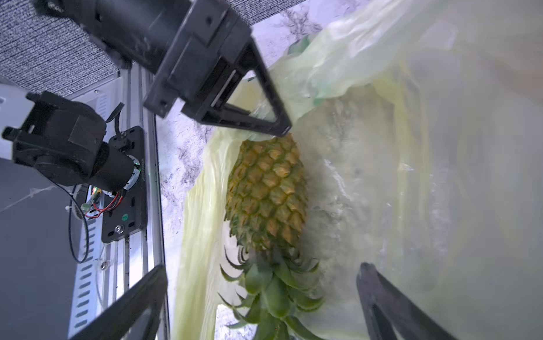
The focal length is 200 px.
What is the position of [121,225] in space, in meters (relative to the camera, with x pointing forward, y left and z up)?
(0.295, 0.233, -0.080)

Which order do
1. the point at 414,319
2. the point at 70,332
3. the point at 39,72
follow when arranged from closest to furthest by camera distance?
the point at 414,319
the point at 70,332
the point at 39,72

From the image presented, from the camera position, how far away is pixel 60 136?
0.719 ft

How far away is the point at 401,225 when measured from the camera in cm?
24.6

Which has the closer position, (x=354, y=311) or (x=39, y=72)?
(x=354, y=311)

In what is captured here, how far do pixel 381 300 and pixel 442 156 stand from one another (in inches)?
10.72

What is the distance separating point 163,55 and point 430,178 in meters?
0.316

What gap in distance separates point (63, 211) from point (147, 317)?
41.5cm

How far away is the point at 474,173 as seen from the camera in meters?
0.256

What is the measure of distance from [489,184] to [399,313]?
0.282 metres

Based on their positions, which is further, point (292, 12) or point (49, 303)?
point (292, 12)

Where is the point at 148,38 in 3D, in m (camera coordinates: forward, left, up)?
(0.103, 0.068, 0.067)

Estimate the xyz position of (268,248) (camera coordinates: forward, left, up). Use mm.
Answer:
(181, 3, -66)

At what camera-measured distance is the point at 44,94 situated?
0.705 ft

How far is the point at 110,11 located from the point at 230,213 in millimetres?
163

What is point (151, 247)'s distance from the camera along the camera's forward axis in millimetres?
287

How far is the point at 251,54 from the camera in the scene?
0.419 feet

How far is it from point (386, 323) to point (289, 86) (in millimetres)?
141

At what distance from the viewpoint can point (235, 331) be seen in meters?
0.227

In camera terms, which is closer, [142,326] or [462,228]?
[142,326]

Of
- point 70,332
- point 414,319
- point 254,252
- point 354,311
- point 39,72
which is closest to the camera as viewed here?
point 414,319

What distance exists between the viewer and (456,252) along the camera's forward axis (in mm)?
227

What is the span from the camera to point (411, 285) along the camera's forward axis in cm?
22.1
